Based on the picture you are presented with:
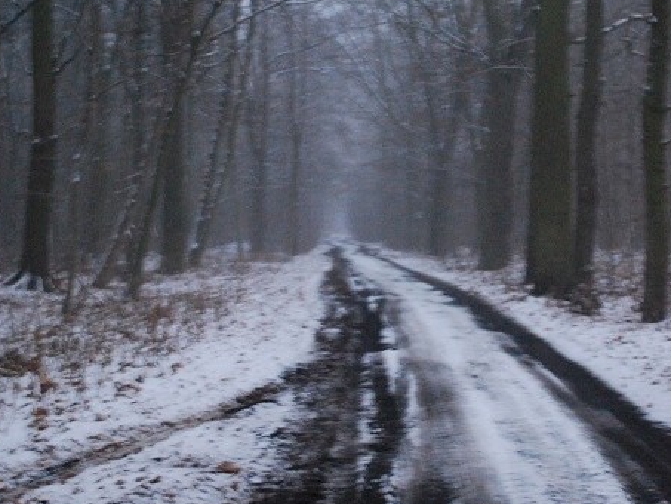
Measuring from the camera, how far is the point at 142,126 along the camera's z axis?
1043 inches

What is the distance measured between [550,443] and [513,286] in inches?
571

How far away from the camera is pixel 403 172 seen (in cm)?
5583

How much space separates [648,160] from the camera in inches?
590

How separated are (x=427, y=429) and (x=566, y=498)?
7.98 feet

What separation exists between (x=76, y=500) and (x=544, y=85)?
15.1 m

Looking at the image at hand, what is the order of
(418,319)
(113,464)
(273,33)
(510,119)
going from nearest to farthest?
(113,464) < (418,319) < (510,119) < (273,33)

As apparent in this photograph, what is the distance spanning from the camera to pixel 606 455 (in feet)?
25.5

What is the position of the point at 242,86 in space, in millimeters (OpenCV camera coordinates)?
(-3389, -6073, 33948)

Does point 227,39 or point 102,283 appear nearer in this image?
point 102,283

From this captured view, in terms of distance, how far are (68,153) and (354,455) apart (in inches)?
1618

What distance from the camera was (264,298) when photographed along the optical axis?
21.0 metres

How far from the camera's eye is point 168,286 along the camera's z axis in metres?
24.6

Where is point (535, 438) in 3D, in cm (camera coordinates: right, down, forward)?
(186, 172, 838)

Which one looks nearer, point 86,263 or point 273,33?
point 86,263

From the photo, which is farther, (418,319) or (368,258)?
(368,258)

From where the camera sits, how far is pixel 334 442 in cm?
863

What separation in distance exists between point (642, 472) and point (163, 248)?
2341 centimetres

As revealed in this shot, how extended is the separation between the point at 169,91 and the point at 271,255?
86.3 ft

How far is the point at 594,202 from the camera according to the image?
19.8 m

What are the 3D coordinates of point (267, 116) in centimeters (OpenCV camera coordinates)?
(-320, -646, 4394)

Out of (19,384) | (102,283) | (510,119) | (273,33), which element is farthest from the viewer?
(273,33)

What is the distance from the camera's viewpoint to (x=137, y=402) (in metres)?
10.1
